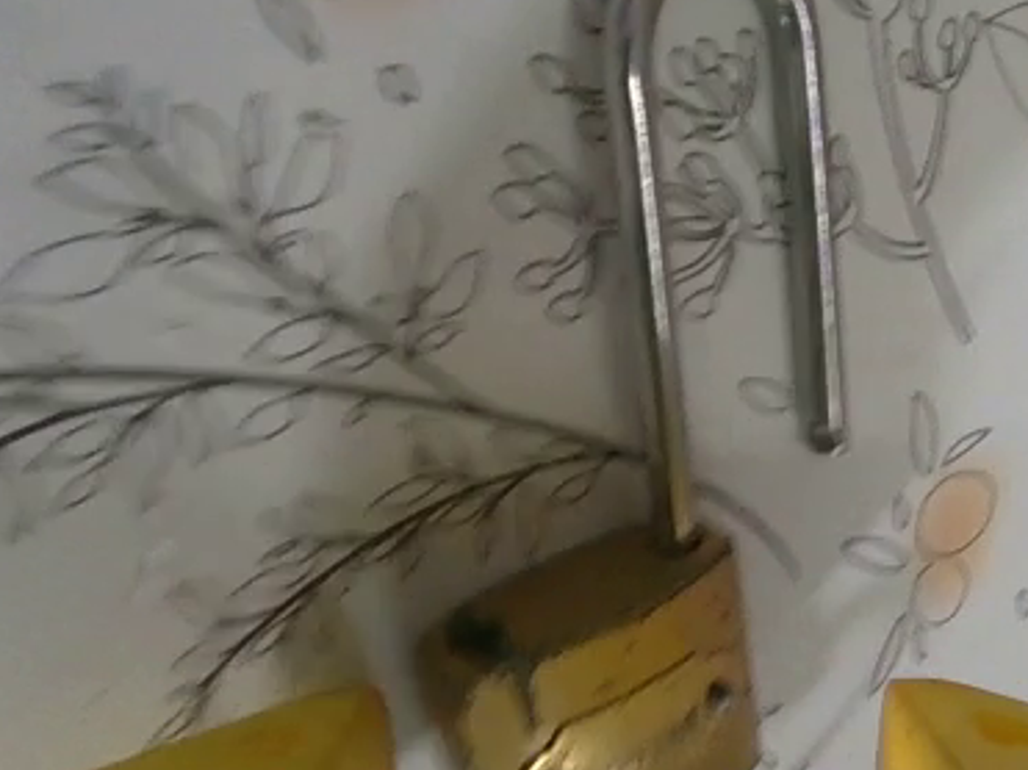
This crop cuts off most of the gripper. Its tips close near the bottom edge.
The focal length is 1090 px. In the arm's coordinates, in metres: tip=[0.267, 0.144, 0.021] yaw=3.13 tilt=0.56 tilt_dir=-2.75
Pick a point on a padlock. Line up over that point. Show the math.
Padlock: pixel (591, 688)
Spot straight below the gripper: (639, 740)
Gap right in the image ≈ -0.005 m
Gap up in the image ≈ 0.007 m
Image right, in the arm's axes = (cos(yaw), sin(yaw)) = (cos(3.13), sin(3.13)) = (-1.000, 0.012)
Image up, in the arm's axes = (-sin(yaw), cos(yaw)) = (-0.012, -1.000)
Move = gap right × image right + gap up × image up = -0.005 × (-1.000, 0.012) + 0.007 × (-0.012, -1.000) = (0.005, -0.007) m
Goal = tip + move = (0.267, 0.144) + (0.005, -0.007) = (0.272, 0.137) m
Distance to move = √(0.005² + (-0.007)²) = 0.009 m
Already lined up (within 0.02 m)? 0.009 < 0.02, so yes
